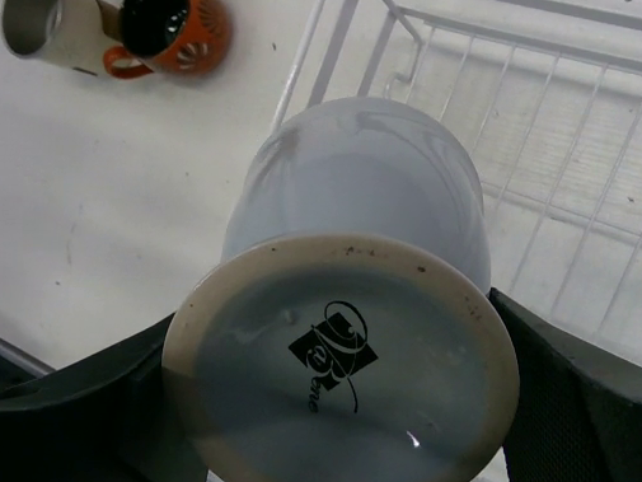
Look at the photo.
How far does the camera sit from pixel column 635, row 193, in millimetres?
about 294mm

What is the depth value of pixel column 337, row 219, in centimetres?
about 10.1cm

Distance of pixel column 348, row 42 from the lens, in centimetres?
about 37.9cm

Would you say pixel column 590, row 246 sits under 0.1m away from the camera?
no

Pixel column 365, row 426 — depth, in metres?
about 0.099m

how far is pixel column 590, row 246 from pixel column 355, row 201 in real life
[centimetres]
about 26.2cm

